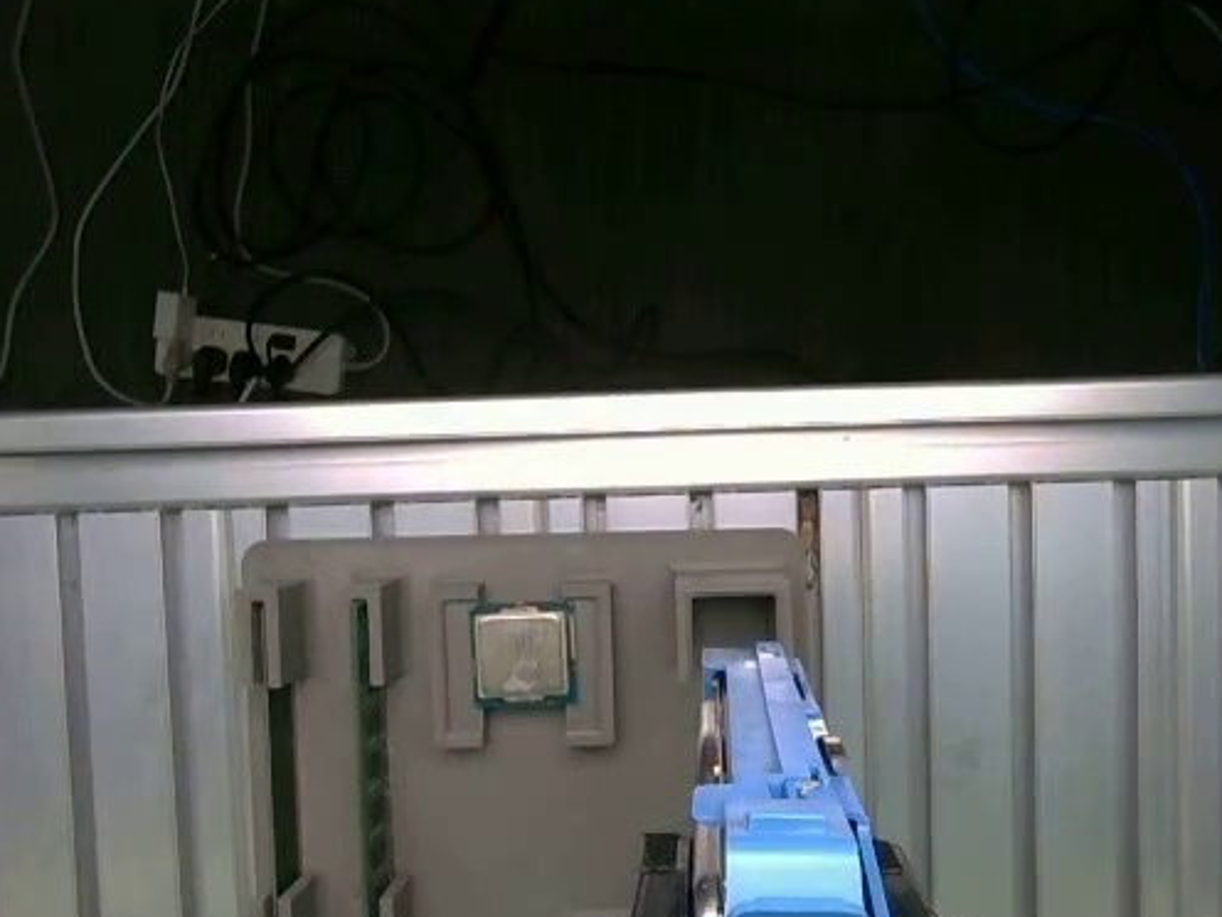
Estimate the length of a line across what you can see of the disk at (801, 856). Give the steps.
Actual span ~ 2.6 cm
Endpoints: (693, 856), (878, 856)
Span in pixels = 878 - 693 = 185 px
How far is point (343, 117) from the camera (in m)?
1.176
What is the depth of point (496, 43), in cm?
116.7
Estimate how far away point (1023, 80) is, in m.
1.176
